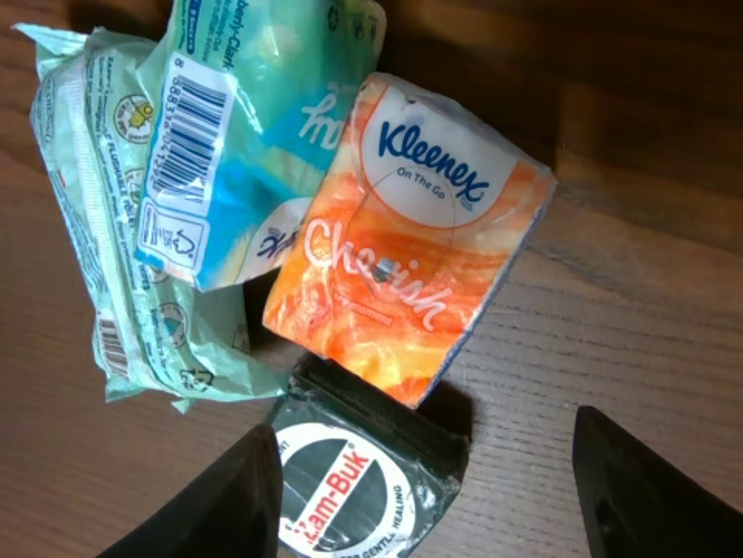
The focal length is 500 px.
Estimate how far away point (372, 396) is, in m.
0.161
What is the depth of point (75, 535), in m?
0.233
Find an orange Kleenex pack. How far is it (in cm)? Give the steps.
Location: (434, 196)
Opposite edges: (335, 360), (471, 114)
Apparent size = sqrt((471 - 335)^2 + (360 - 114)^2) = 281 px
True size: about 7.3 cm
Depth = focal length * true size / apparent size = 500 * 7.3 / 281 = 13.0 cm
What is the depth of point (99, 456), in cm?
21.3
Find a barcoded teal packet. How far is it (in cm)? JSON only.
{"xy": [260, 62], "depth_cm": 9.8}
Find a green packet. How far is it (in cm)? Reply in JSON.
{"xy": [172, 335], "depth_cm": 13.8}
